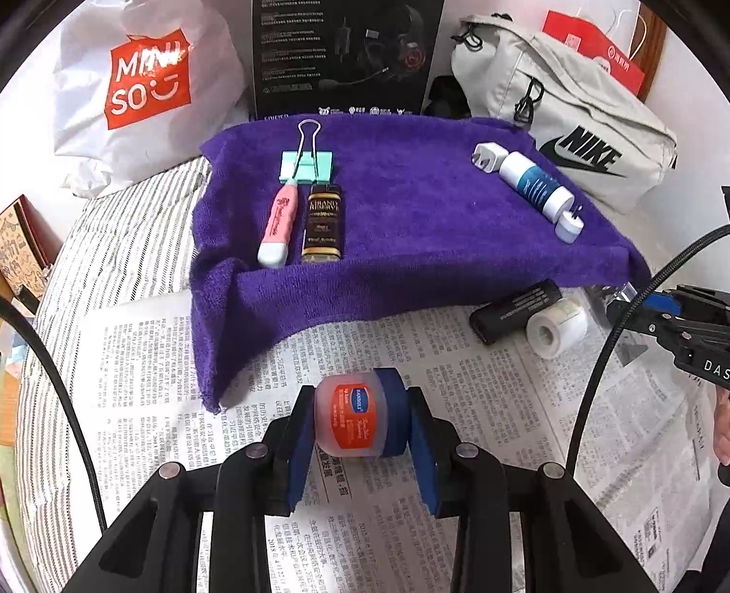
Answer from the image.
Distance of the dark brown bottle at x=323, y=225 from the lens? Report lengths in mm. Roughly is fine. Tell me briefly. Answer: Estimated at 181 millimeters.
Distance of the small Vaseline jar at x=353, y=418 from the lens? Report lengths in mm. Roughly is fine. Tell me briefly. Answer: Estimated at 101 millimeters.
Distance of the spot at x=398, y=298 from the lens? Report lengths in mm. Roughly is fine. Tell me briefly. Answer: Estimated at 150 millimeters.
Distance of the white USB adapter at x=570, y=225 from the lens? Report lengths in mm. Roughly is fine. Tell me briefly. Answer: Estimated at 208 millimeters.
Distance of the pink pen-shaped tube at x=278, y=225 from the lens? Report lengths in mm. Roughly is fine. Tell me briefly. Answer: Estimated at 175 millimeters.
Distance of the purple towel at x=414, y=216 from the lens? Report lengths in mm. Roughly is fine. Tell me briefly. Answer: Estimated at 210 millimeters.
